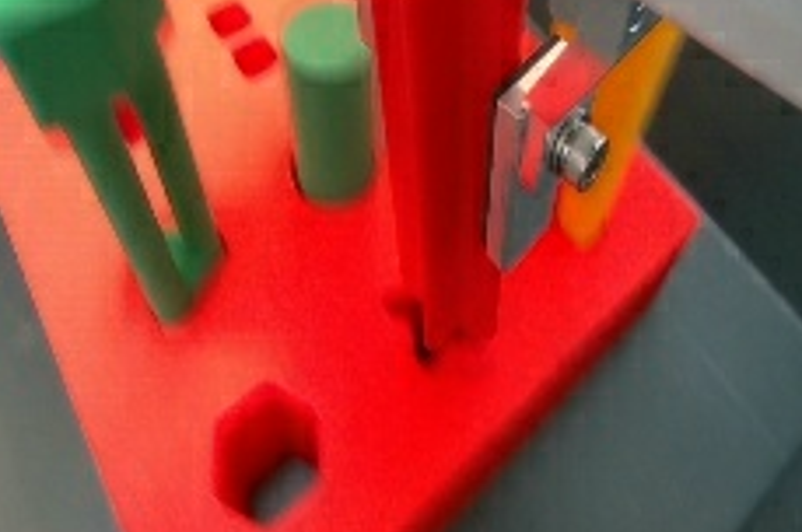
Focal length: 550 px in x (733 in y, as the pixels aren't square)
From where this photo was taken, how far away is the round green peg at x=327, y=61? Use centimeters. ~18 cm
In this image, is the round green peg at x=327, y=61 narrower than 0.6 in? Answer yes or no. No
